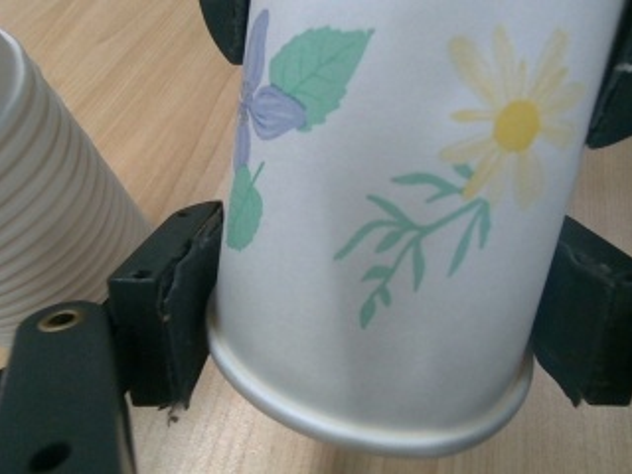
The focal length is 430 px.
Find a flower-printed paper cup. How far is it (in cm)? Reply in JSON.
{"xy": [417, 105], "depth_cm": 4.7}
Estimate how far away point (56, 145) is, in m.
0.12
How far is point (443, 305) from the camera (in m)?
0.05
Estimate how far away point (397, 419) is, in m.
0.06
